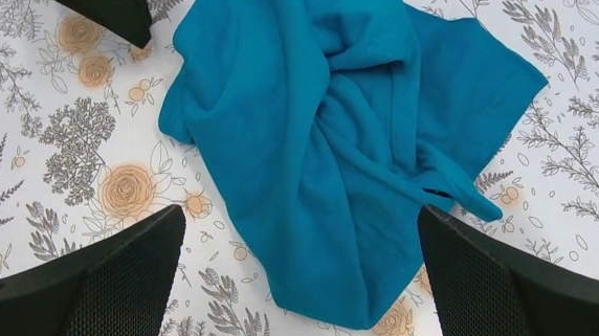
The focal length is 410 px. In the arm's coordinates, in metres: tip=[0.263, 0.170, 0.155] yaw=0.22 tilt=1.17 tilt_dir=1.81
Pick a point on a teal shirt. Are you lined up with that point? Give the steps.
Teal shirt: pixel (427, 104)
Going straight down, the gripper lands at: (308, 241)
Error right in the image: about 0.081 m
Error up in the image: about 0.095 m
Image right, in the arm's axes = (cos(yaw), sin(yaw)) = (cos(0.22), sin(0.22)) = (0.976, 0.218)
Image up, in the arm's axes = (-sin(yaw), cos(yaw)) = (-0.218, 0.976)
Move = error right * image right + error up * image up = 0.081 * (0.976, 0.218) + 0.095 * (-0.218, 0.976) = (0.058, 0.110) m
Target = tip + move = (0.263, 0.170) + (0.058, 0.110) = (0.321, 0.280) m
Length of the move = sqrt(0.058^2 + 0.110^2) = 0.124 m
Lined up (within 0.02 m)? 0.124 >= 0.02, so no
